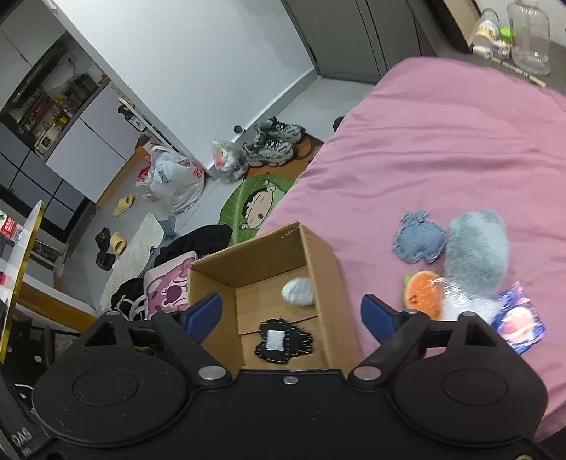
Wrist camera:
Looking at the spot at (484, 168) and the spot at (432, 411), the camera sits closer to the spot at (432, 411).
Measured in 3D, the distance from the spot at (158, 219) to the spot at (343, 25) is fifty-five inches.
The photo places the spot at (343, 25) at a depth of thirty-eight inches.
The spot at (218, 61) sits thirty-nine inches from the camera.
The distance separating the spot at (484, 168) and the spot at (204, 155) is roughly forty-seven inches.
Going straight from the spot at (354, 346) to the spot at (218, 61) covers forty-nine inches.
